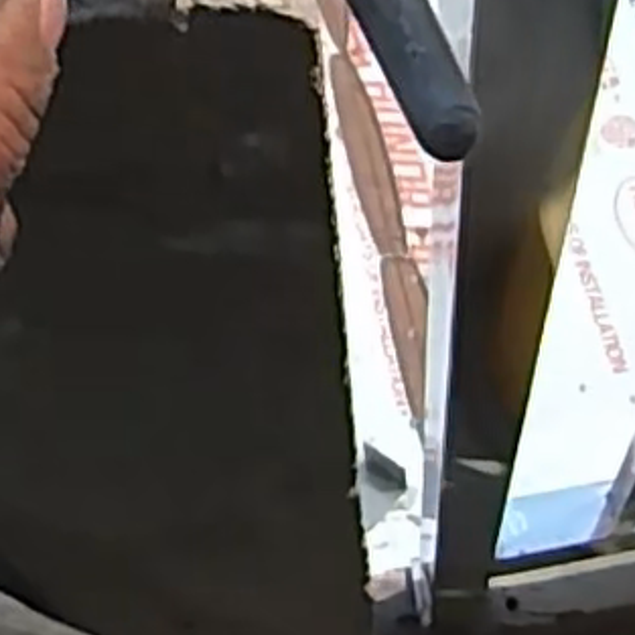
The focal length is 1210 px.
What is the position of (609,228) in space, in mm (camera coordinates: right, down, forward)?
(355, -109, 1462)

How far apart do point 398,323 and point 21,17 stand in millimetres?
1185

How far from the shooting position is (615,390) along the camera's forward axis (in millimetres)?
1309

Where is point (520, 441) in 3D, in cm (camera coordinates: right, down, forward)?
(20.8, 12.6, 122.6)

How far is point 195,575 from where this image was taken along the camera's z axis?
0.56 metres

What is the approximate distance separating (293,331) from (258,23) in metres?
0.14

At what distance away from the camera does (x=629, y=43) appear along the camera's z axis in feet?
5.43

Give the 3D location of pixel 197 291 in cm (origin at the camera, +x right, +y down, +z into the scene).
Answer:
(-3.4, -0.7, 35.4)

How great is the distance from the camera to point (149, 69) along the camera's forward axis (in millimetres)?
273

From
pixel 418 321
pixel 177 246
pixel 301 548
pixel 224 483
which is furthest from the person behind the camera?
pixel 418 321

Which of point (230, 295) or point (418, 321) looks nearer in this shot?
point (230, 295)

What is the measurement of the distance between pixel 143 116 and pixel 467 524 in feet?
2.98

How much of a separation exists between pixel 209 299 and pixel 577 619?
0.83m

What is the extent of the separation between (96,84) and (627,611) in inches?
37.35

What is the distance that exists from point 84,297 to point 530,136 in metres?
1.18

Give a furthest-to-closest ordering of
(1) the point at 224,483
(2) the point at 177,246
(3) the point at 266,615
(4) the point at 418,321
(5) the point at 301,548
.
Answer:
(4) the point at 418,321 > (3) the point at 266,615 > (5) the point at 301,548 > (1) the point at 224,483 > (2) the point at 177,246

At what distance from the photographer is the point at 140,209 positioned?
0.32m

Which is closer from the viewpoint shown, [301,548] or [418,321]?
[301,548]

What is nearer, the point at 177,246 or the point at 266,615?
the point at 177,246

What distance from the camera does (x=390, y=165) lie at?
152.1 cm

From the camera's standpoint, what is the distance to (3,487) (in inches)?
17.31

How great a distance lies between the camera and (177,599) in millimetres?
597

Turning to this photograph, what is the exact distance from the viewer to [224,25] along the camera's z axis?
0.27 m
